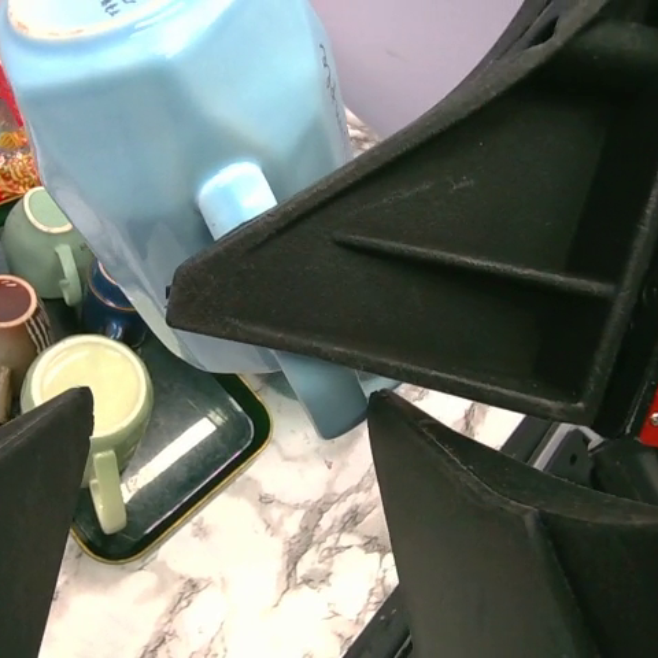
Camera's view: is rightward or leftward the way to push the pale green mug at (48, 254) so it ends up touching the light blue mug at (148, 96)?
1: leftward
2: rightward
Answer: 2
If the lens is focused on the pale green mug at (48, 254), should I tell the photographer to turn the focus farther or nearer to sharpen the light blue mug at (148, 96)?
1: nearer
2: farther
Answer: 1
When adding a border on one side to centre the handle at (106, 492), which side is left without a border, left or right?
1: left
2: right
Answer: 2
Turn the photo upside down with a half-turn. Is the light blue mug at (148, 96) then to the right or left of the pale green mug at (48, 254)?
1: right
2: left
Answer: 2
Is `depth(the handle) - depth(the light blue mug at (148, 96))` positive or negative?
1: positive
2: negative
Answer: 1
